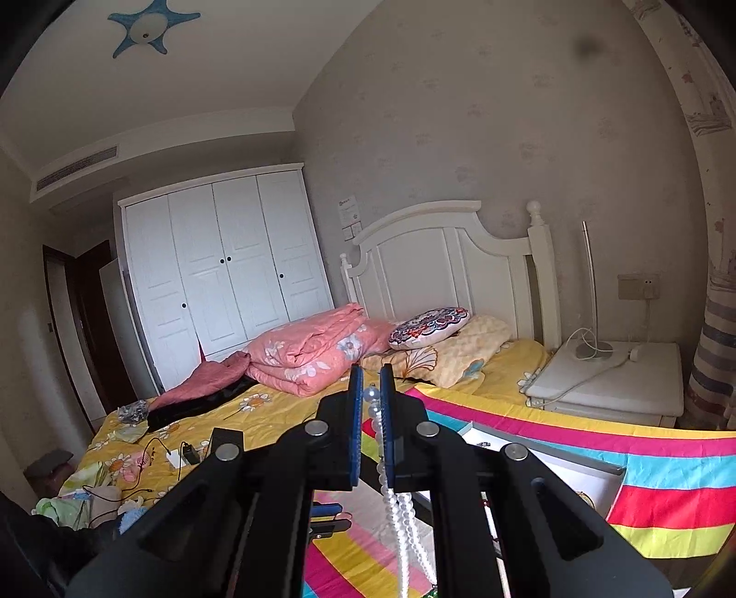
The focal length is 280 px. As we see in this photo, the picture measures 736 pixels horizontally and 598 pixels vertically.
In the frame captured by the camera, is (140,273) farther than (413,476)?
Yes

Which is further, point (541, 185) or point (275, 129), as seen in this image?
point (275, 129)

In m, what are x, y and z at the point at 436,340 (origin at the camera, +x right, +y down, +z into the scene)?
(0.263, 0.145, 1.109)

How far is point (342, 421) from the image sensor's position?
0.273 ft

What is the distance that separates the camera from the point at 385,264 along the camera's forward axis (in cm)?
176.0

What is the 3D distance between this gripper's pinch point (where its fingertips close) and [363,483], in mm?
375

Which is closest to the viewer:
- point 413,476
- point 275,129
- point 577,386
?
point 413,476

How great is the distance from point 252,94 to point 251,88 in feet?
0.321

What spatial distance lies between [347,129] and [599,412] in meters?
2.103

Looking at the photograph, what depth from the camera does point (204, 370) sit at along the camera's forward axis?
1.341 meters

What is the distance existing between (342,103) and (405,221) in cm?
109.6

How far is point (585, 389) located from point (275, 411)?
1.148 m

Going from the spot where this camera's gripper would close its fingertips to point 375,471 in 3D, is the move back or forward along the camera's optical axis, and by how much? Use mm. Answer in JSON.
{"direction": "forward", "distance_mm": 293}

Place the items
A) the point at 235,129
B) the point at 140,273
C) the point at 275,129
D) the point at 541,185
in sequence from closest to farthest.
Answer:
the point at 541,185, the point at 140,273, the point at 235,129, the point at 275,129

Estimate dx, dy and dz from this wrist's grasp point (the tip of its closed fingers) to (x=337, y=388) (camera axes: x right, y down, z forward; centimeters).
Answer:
(-14.5, 33.6, 107.9)

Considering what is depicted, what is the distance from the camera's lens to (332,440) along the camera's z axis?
0.248ft

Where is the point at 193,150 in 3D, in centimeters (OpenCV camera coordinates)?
(-163.3, -142.2, 195.3)

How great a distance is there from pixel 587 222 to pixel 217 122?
2886 mm

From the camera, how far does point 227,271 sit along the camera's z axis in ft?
6.858

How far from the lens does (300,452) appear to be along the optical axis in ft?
0.219

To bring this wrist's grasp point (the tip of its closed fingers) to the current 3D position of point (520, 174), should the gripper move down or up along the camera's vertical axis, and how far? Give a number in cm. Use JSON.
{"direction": "up", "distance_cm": 55.5}

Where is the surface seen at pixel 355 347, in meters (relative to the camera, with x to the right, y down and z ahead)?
(-0.073, 0.211, 1.360)

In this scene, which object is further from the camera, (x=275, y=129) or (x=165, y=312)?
(x=275, y=129)

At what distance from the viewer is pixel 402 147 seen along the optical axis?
140.1cm

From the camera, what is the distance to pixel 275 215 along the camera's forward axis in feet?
7.566

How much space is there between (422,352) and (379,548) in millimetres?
873

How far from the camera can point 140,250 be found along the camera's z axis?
1676 mm
